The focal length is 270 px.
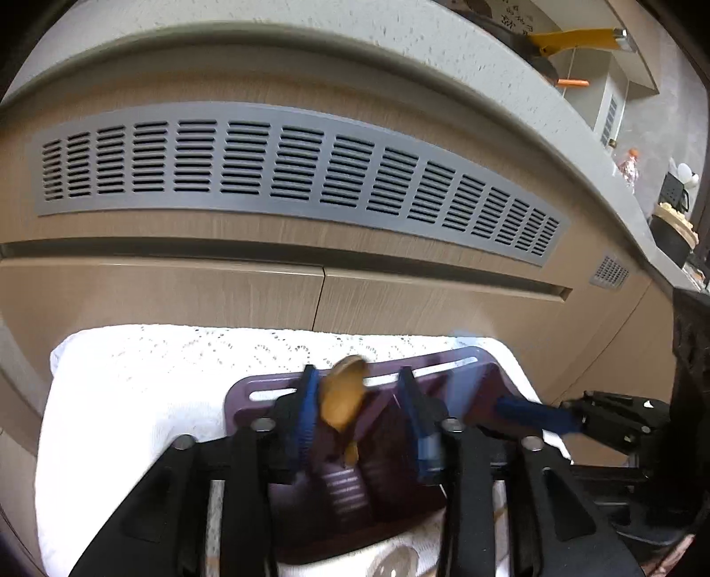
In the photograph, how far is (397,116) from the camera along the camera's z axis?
16.4 centimetres

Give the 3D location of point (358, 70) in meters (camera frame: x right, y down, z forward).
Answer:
(0.002, -0.155, 0.136)

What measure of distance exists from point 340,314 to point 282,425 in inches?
7.94

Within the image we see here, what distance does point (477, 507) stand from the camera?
4.4 cm

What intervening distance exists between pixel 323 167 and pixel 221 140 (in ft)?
0.25

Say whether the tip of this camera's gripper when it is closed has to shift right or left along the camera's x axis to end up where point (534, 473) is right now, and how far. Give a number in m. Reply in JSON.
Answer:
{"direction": "right", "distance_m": 0.047}

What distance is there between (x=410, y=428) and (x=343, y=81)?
7.85 inches

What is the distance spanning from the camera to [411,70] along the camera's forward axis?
137 mm

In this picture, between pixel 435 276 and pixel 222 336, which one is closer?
pixel 222 336

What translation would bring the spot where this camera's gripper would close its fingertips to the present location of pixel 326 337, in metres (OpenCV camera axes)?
(-0.030, 0.004, 0.148)

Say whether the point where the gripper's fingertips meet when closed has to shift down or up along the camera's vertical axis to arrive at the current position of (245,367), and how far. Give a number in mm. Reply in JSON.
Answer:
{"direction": "down", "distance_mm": 27}

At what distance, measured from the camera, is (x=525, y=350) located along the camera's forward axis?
464 millimetres

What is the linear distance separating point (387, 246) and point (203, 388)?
20.6 centimetres

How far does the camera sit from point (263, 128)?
148 millimetres

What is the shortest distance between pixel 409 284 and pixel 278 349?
146 millimetres

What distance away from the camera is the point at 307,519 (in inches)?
6.01

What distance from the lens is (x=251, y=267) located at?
22.2 centimetres

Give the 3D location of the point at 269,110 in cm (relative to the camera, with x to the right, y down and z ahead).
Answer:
(-5.7, -12.5, 14.2)

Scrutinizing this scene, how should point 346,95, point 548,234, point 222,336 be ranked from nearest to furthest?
point 346,95 → point 222,336 → point 548,234

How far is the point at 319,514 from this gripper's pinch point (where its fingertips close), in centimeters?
13.1

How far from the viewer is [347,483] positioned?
180 millimetres

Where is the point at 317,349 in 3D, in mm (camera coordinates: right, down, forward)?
(-38, 49, 263)

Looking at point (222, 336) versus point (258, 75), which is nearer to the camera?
point (258, 75)

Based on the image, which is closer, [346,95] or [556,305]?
[346,95]

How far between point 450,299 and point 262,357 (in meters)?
0.21

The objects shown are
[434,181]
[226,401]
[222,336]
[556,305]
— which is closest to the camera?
[226,401]

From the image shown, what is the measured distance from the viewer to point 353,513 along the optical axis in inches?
6.41
